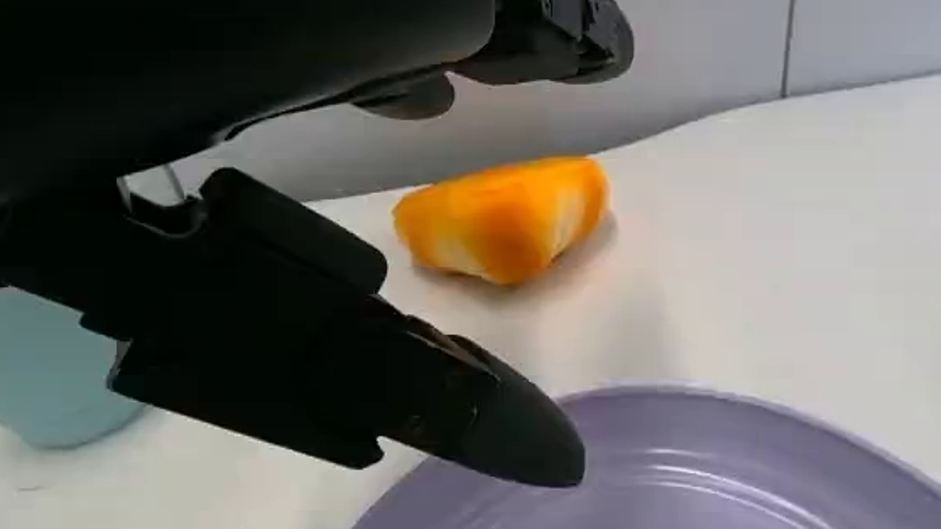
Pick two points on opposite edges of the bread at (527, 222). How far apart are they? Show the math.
Real size ≈ 9.8 cm
Edge pixels: (406, 247), (606, 207)
Apparent size = √((606 − 406)² + (247 − 207)²) = 204 px
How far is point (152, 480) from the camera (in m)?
0.261
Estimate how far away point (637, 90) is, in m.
0.421
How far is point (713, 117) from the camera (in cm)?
42.3
